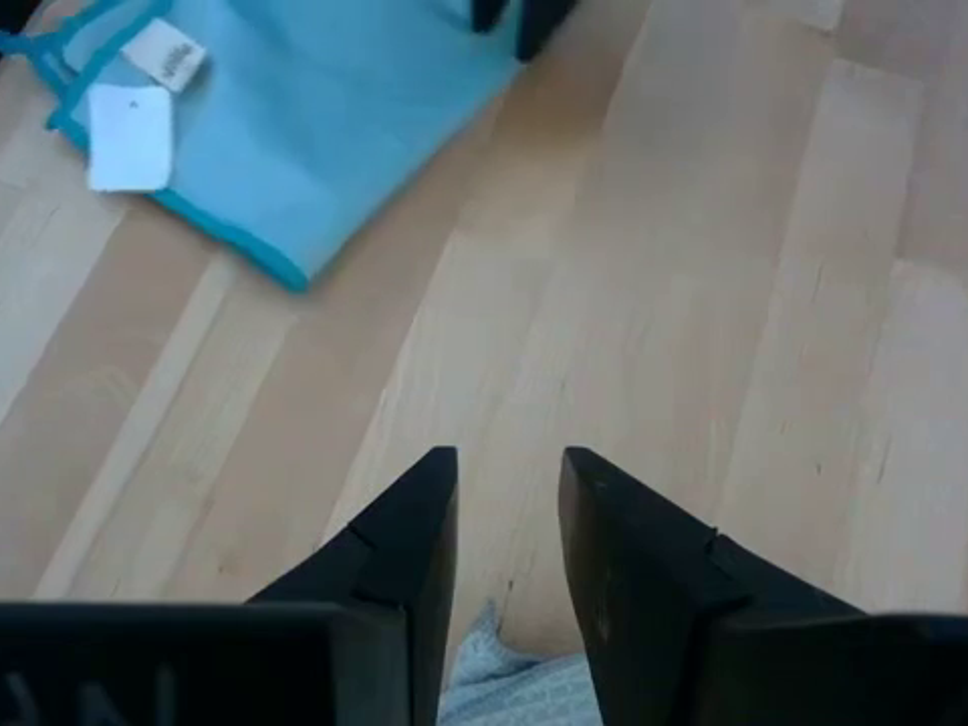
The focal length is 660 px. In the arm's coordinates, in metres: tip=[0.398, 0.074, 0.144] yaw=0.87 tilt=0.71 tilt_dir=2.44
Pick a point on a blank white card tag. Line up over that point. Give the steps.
Blank white card tag: pixel (130, 111)
Spot straight below the gripper: (478, 557)
Offset right in the picture ≈ -0.162 m
Offset up in the picture ≈ 0.200 m
Picture right, in the arm's axes = (cos(yaw), sin(yaw)) = (cos(0.87), sin(0.87)) = (0.645, 0.764)
Picture up, in the arm's axes = (-sin(yaw), cos(yaw)) = (-0.764, 0.645)
Move = offset right * picture right + offset up * picture up = -0.162 * (0.645, 0.764) + 0.200 * (-0.764, 0.645) = (-0.257, 0.005) m
New position = tip + move = (0.398, 0.074) + (-0.257, 0.005) = (0.141, 0.079) m
Length of the move = sqrt((-0.257)^2 + 0.005^2) = 0.257 m
Lined up before moving (within 0.02 m)? 0.257 >= 0.02, so no
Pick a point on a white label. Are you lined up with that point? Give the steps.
White label: pixel (160, 51)
Spot straight below the gripper: (478, 557)
Offset right in the picture ≈ -0.153 m
Offset up in the picture ≈ 0.236 m
Picture right, in the arm's axes = (cos(yaw), sin(yaw)) = (cos(0.87), sin(0.87)) = (0.645, 0.764)
Picture up, in the arm's axes = (-sin(yaw), cos(yaw)) = (-0.764, 0.645)
Move = offset right * picture right + offset up * picture up = -0.153 * (0.645, 0.764) + 0.236 * (-0.764, 0.645) = (-0.279, 0.035) m
New position = tip + move = (0.398, 0.074) + (-0.279, 0.035) = (0.119, 0.109) m
Length of the move = sqrt((-0.279)^2 + 0.035^2) = 0.281 m
Lined up (within 0.02 m)? 0.281 >= 0.02, so no
